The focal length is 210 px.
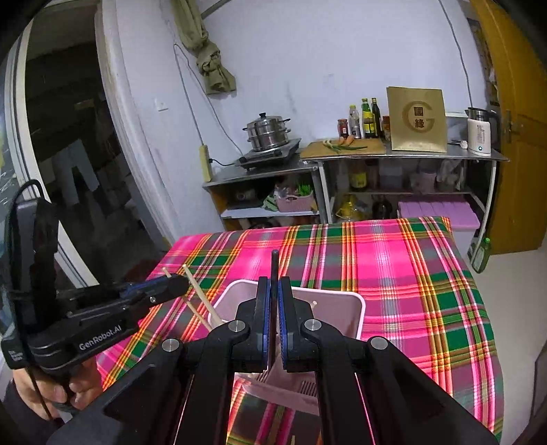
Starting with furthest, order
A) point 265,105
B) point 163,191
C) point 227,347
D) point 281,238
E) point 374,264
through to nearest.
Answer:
point 265,105
point 163,191
point 281,238
point 374,264
point 227,347

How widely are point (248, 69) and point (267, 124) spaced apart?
563 mm

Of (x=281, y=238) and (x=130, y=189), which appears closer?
(x=281, y=238)

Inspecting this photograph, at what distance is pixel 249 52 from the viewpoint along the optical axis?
1.160 meters

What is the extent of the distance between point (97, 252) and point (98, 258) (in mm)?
84

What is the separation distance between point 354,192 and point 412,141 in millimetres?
578

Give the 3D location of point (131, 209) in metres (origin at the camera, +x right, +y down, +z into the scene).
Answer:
(-1.715, -0.170, 2.173)

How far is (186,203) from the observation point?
3.961 feet

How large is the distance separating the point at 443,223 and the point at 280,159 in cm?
85.8

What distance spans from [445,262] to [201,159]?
1333mm

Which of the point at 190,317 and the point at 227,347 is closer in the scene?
the point at 227,347

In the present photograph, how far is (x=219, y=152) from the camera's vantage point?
4.706ft

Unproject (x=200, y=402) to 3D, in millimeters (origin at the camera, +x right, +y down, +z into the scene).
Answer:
(-20, 48, 39)

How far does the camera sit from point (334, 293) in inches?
7.34

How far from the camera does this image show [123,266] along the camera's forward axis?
2018mm

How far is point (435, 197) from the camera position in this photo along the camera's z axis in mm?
1107

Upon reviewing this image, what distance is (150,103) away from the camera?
0.912 metres

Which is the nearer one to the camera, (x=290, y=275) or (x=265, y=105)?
(x=290, y=275)

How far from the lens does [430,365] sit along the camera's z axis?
0.576ft

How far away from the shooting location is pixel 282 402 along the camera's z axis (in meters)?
0.196

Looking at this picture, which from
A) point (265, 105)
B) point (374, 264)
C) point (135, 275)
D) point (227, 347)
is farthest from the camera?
point (135, 275)

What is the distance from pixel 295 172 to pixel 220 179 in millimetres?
494

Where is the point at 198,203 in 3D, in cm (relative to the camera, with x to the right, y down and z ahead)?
(-47.4, -12.1, 129.5)
